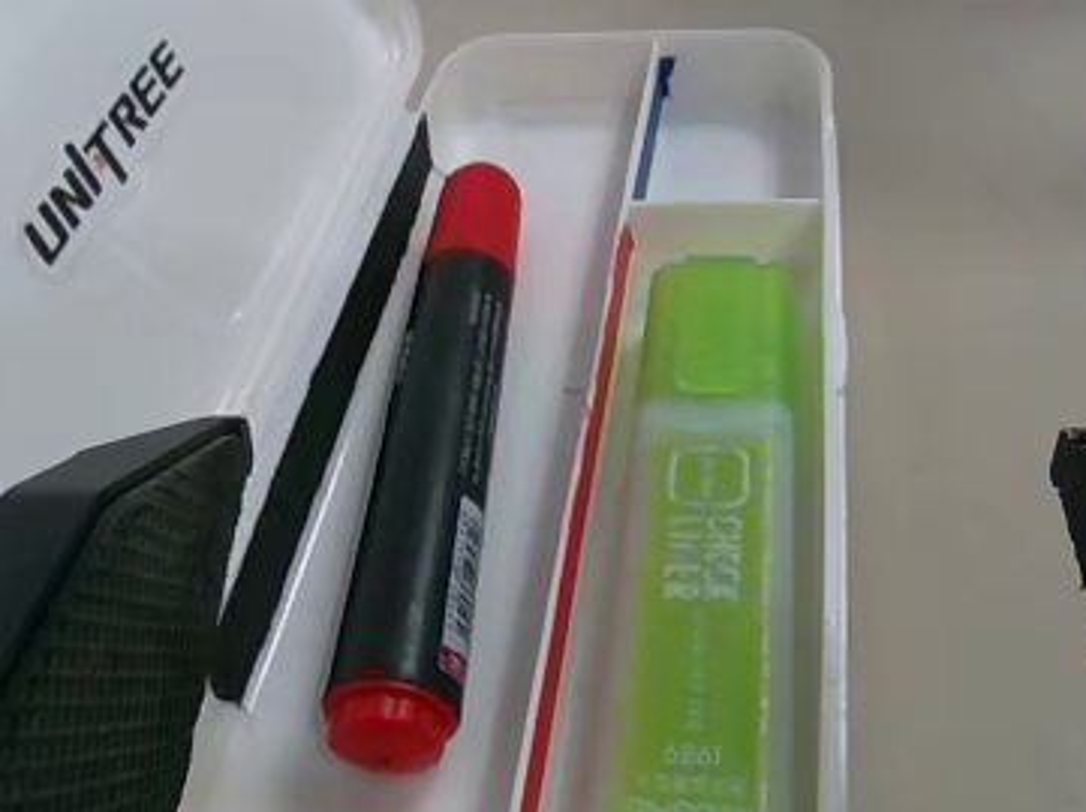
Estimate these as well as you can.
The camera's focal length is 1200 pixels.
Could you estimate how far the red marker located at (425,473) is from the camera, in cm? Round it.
19 cm
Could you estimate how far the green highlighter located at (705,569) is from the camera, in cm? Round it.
17 cm
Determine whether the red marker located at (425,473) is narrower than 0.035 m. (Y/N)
Y
